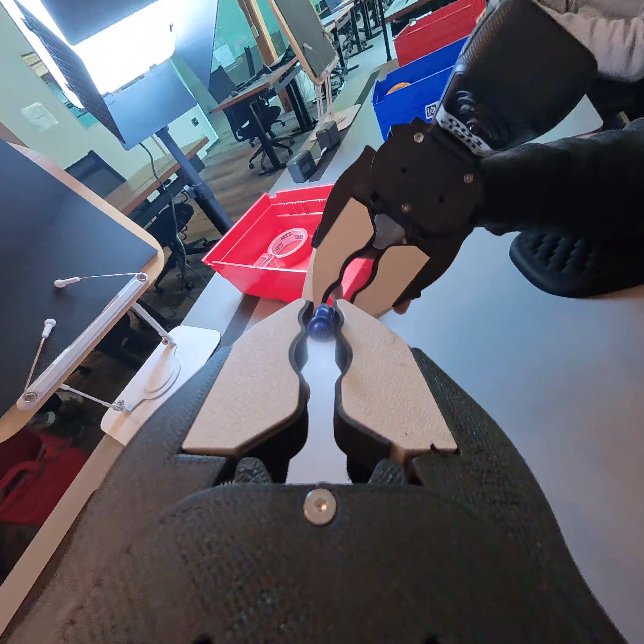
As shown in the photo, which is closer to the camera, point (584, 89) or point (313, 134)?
point (584, 89)

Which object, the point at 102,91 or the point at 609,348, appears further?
the point at 102,91

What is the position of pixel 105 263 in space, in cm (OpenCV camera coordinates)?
(-31.2, -8.4, 38.8)

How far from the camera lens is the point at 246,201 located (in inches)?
118.16

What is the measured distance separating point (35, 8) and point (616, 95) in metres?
1.096

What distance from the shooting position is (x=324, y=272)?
0.600 feet

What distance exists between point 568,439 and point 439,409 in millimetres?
252

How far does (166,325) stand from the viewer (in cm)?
197.9

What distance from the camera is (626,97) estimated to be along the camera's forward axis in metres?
0.652

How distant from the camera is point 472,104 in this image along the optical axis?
0.108 m

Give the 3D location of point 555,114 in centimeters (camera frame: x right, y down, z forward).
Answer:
(8.2, -7.2, 9.4)

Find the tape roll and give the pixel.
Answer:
(288, 242)

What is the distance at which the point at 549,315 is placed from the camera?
300mm

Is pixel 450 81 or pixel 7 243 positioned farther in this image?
pixel 7 243

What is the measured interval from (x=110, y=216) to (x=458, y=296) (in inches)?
20.40

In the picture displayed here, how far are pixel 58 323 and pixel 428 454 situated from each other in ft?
1.502

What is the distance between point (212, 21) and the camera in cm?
38.9

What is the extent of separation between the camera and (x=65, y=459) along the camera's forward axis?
127.9cm
